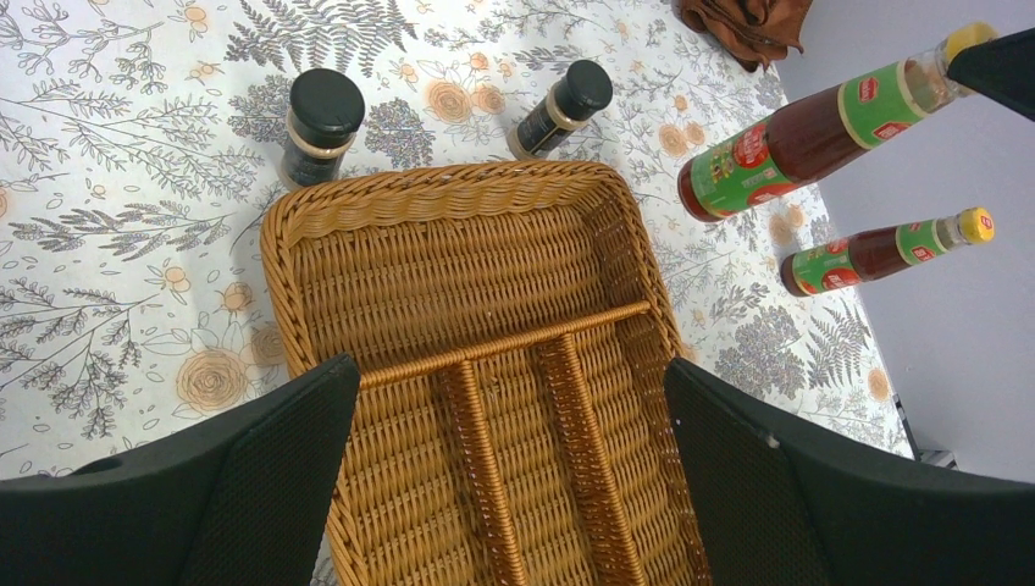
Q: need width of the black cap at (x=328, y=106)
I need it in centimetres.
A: ~4.0 centimetres
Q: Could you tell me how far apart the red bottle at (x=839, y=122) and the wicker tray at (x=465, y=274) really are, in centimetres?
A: ~26.9 centimetres
